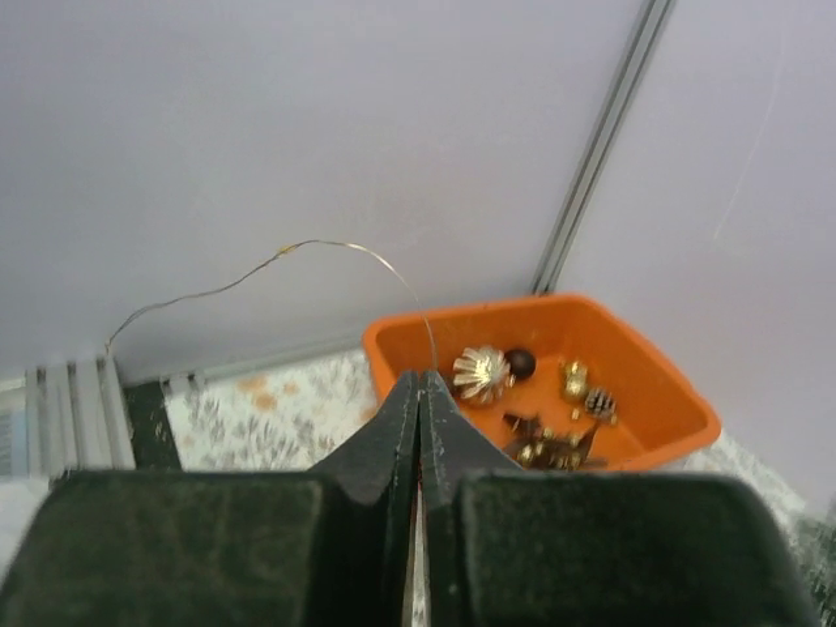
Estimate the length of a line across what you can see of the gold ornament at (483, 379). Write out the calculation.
Physical size ≈ 7.5 cm
Edges: (468, 348), (494, 400)
Size in pixels = √((494 − 468)² + (400 − 348)²) = 58 px
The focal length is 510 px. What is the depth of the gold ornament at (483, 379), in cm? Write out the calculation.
Depth = focal length × physical size ÷ size in pixels = 510 × 7.5 ÷ 58 = 65.9 cm
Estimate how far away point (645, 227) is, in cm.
80.0
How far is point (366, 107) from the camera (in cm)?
59.9
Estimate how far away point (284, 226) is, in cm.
64.1
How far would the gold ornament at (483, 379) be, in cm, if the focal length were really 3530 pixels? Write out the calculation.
Depth = focal length × physical size ÷ size in pixels = 3530 × 7.5 ÷ 58 = 456.5 cm
